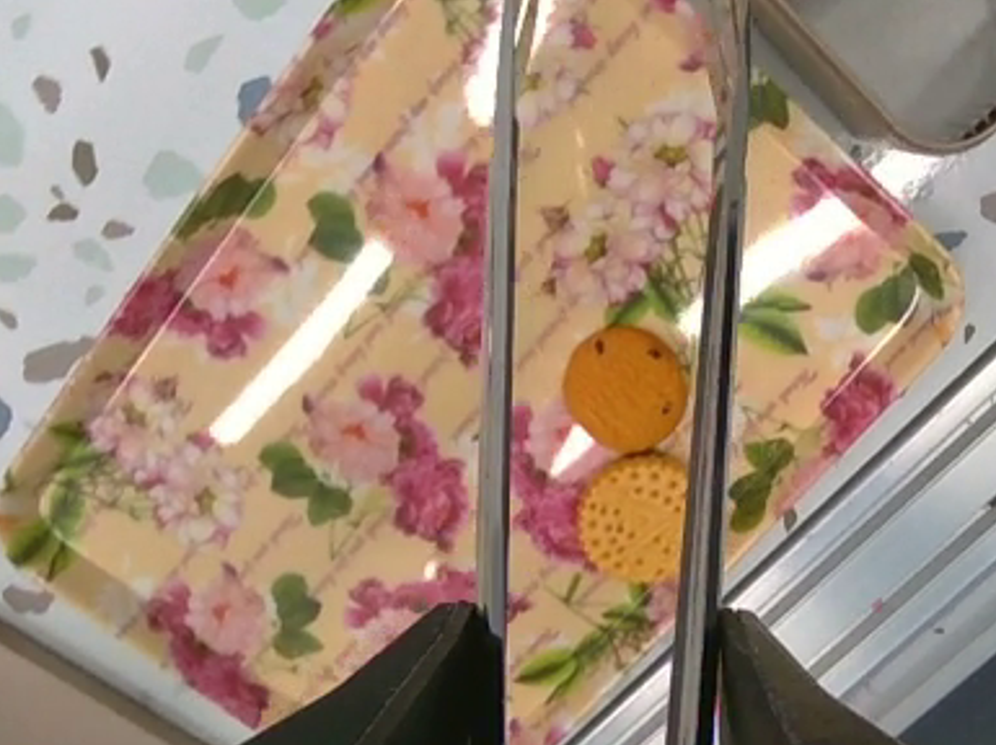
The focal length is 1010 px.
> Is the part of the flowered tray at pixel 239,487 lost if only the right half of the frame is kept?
yes
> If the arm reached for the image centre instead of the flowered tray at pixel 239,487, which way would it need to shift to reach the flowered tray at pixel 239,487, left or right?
left
